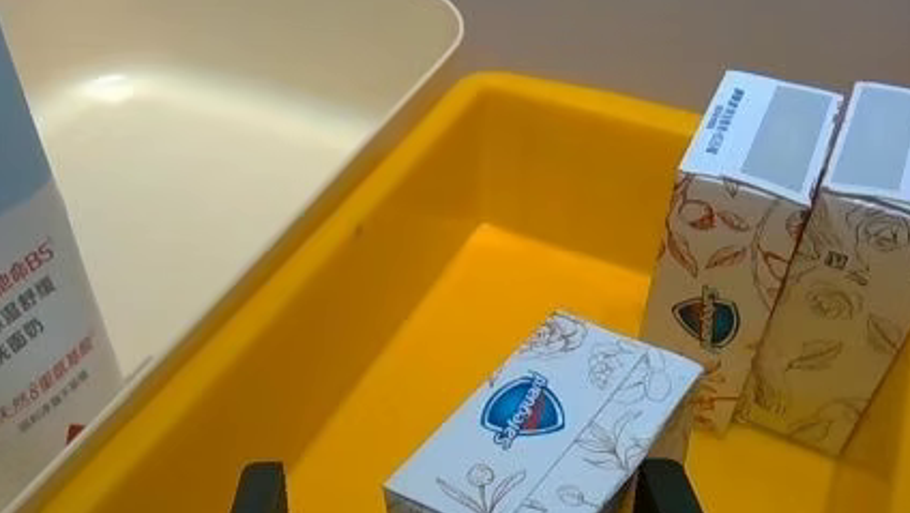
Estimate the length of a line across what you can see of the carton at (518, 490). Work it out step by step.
Actual span ≈ 4.4 cm
Endpoints: (401, 468), (629, 511)
Span in pixels = √((629 - 401)² + (511 - 468)²) = 232 px
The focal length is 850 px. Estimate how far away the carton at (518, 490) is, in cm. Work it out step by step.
Distance = focal length · actual span / span in pixels = 850 · 4.4 / 232 = 16.1 cm
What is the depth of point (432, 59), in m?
0.372
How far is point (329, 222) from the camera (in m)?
0.264
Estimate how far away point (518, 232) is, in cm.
35.9
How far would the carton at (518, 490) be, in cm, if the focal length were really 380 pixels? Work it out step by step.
Distance = focal length · actual span / span in pixels = 380 · 4.4 / 232 = 7.2 cm
